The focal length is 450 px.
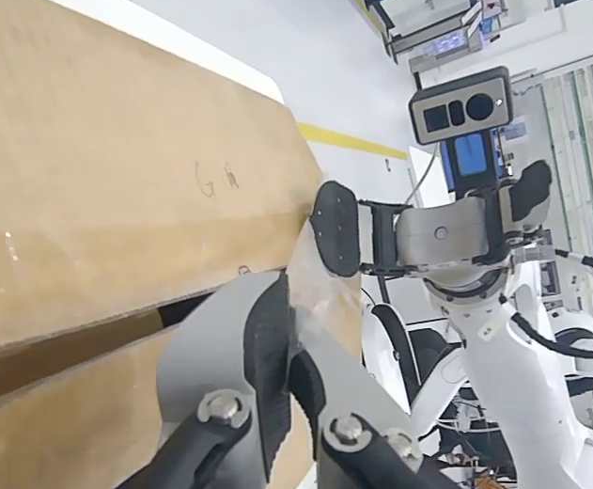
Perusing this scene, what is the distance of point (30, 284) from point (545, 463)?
46.6 cm

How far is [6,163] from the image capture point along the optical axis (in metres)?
0.126

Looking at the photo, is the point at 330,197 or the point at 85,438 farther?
the point at 330,197

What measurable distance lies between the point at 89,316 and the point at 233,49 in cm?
213.3

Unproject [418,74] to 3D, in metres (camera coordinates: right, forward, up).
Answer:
(1.563, 6.110, 2.156)

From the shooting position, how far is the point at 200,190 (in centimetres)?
20.7

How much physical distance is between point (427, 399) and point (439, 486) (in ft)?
6.953

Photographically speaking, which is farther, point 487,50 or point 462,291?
point 487,50

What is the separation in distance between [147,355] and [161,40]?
1.463 feet

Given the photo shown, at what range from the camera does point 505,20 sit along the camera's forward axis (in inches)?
223.09

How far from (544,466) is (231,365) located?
0.438 metres

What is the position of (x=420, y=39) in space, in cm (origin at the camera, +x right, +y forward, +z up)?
(145.0, 562.4, 239.2)

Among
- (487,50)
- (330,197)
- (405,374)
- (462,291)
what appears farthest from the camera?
(487,50)

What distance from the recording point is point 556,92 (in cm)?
623.5

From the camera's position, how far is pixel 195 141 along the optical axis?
21.9 centimetres

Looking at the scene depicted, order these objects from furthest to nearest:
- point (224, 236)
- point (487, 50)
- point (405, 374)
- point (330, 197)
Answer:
point (487, 50) → point (405, 374) → point (330, 197) → point (224, 236)

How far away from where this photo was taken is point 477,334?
36.8cm

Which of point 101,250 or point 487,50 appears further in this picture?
point 487,50

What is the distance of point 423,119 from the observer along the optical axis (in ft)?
1.098

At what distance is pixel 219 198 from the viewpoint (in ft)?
0.713

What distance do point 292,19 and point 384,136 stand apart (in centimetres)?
178.8

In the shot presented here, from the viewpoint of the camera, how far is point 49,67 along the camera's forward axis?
15.6 centimetres

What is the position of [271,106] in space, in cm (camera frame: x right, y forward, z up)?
(-1.7, 32.5, 9.4)
